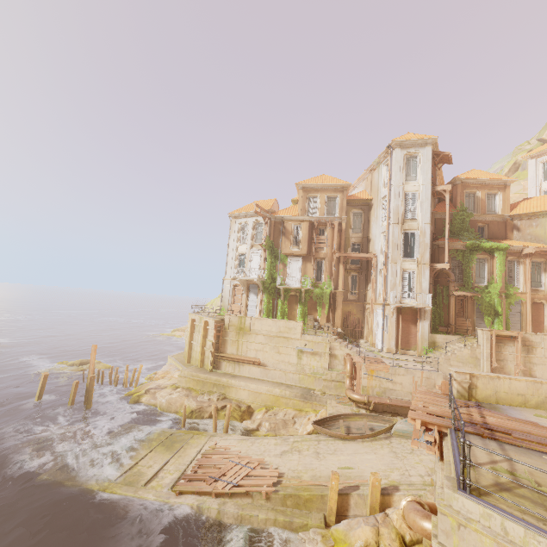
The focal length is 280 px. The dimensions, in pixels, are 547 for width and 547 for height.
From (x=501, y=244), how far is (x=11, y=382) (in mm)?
53548

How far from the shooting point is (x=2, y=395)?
26877 mm

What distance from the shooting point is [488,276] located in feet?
89.5

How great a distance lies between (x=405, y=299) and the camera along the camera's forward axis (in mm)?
25989

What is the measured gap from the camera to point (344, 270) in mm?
30978

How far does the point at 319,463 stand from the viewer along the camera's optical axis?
50.6 feet

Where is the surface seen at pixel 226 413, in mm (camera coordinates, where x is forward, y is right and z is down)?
(20888, -3582, 10565)

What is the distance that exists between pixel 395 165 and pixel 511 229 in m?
14.7

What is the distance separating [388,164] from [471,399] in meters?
25.3

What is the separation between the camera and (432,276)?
85.3ft

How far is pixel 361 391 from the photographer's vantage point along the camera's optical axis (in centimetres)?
2037

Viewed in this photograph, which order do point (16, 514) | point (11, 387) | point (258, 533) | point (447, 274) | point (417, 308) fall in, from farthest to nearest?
point (11, 387), point (447, 274), point (417, 308), point (16, 514), point (258, 533)

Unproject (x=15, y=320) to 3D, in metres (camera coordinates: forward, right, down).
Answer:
(79.80, -74.86, 13.47)

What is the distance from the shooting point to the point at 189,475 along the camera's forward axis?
49.9ft

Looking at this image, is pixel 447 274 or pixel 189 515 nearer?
pixel 189 515

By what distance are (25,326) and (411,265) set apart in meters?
89.5

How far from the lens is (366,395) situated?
19.5 m

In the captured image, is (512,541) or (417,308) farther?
(417,308)

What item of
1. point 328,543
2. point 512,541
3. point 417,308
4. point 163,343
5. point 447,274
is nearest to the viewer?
point 512,541

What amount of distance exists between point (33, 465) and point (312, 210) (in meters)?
31.2

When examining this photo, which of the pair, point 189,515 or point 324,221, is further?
point 324,221

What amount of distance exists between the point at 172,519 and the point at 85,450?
861 cm

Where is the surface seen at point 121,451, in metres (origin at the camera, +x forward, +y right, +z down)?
(17.77, -9.82, 11.49)
